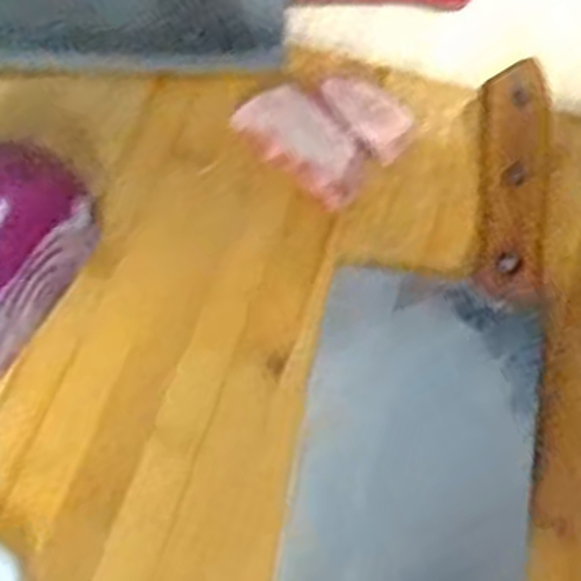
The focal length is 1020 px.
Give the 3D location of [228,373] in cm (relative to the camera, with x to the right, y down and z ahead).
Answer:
(-2.6, 3.4, 43.9)

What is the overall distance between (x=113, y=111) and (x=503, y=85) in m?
0.188

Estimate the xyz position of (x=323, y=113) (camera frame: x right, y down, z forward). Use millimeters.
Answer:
(15, -82, 465)

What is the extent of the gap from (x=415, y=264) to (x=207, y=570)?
15.1 cm

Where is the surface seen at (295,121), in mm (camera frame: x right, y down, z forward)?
(2, -78, 464)

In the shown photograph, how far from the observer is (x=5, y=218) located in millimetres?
413

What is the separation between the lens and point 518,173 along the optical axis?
443mm

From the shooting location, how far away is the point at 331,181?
44.9 centimetres

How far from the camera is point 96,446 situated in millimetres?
430

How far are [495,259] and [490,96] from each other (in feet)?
0.261

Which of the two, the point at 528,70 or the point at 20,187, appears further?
the point at 528,70

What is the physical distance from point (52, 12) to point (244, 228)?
0.158m

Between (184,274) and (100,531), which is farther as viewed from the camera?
(184,274)

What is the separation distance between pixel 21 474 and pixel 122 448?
0.041m

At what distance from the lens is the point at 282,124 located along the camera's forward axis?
46.4 centimetres

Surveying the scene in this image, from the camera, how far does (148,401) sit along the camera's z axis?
0.439 metres

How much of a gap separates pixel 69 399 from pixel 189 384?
0.050 meters

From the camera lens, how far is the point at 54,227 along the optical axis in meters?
0.422

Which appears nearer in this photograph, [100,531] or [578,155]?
[100,531]

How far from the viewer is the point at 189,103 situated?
1.596 feet

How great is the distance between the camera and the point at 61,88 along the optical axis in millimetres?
498
